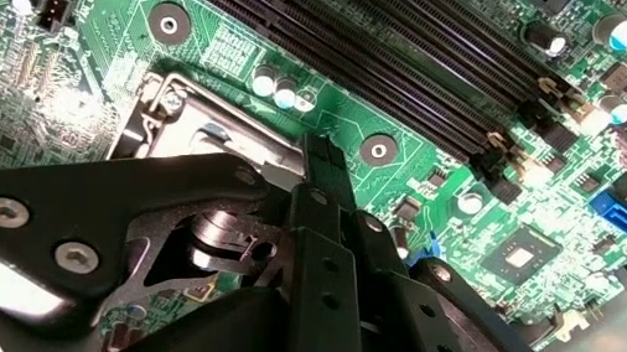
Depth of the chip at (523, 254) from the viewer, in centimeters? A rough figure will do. Roughly 18 centimeters from the viewpoint.
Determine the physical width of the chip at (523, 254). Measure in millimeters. The chip at (523, 254): about 23 millimeters.
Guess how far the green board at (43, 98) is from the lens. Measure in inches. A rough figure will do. Depth: 6 inches.
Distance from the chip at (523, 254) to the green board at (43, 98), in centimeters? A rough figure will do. Roughly 18 centimeters.
